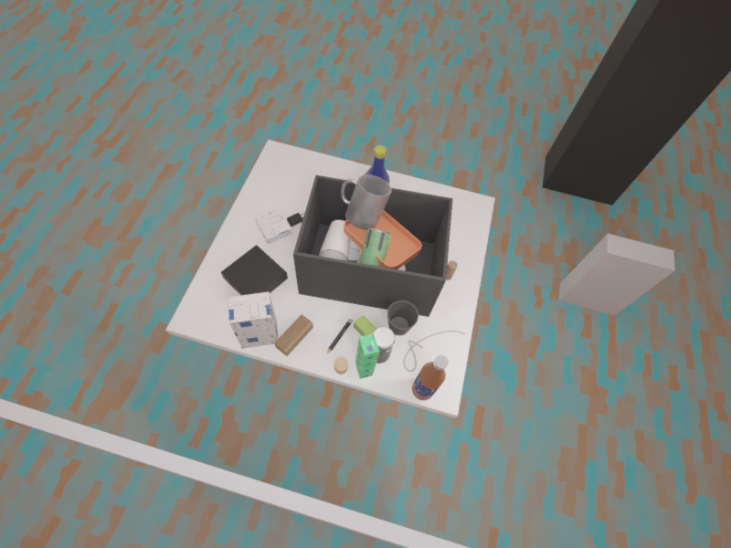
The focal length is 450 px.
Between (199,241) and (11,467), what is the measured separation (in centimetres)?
117.5

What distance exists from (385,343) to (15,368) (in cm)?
173.8

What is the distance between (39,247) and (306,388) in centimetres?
148.5

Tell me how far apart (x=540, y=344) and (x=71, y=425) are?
195.1 centimetres

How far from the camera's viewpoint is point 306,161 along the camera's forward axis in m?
1.548

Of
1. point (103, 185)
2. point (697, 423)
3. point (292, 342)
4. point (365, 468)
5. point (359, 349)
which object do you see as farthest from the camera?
point (103, 185)

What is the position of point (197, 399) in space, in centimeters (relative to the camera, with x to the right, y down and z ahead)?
(-70.4, 52.7, 189.9)

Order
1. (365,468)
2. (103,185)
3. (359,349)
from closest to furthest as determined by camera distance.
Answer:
(359,349) → (365,468) → (103,185)

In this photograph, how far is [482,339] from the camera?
2117 millimetres

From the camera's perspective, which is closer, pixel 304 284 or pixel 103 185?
pixel 304 284

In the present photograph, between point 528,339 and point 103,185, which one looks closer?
point 528,339

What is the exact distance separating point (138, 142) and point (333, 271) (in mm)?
1996

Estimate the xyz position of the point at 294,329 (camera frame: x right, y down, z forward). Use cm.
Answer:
(-19.0, 14.8, 121.1)

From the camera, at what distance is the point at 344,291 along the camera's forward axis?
4.071ft

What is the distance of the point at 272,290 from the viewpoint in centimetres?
129.9

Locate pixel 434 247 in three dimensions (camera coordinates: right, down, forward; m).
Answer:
(0.211, -0.083, 1.385)

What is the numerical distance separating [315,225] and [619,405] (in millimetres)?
1614

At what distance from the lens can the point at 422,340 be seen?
125.5cm

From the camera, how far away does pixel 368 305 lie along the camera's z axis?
129.2 centimetres

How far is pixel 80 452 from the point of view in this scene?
1772mm

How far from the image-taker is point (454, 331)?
127.5cm

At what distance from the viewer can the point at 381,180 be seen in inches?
47.26
